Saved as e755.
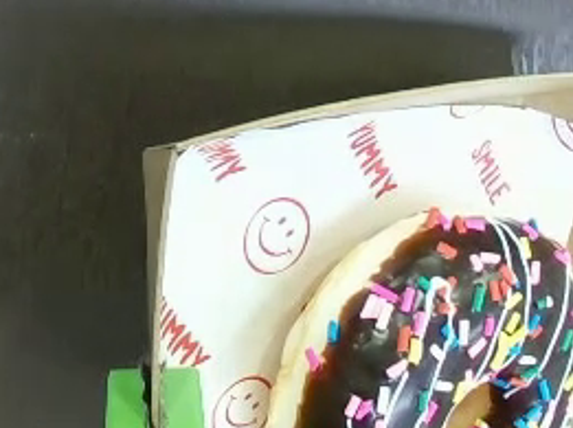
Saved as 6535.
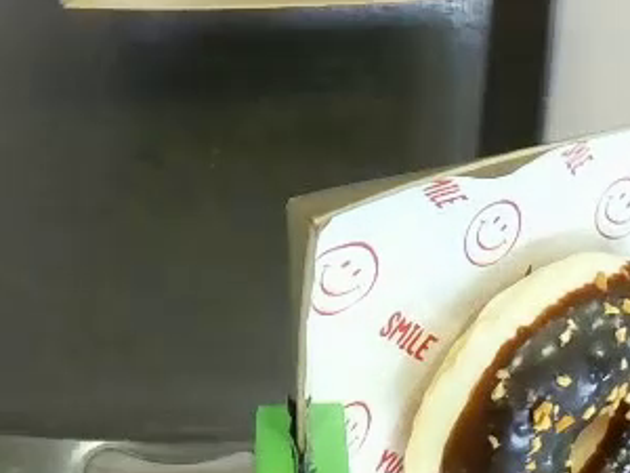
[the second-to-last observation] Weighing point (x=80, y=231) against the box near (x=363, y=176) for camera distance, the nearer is the box near (x=363, y=176).
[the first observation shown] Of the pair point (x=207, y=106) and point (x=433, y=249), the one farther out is point (x=207, y=106).
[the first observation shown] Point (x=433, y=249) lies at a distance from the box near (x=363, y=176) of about 2 centimetres.
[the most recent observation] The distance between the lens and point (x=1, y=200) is 29 centimetres.
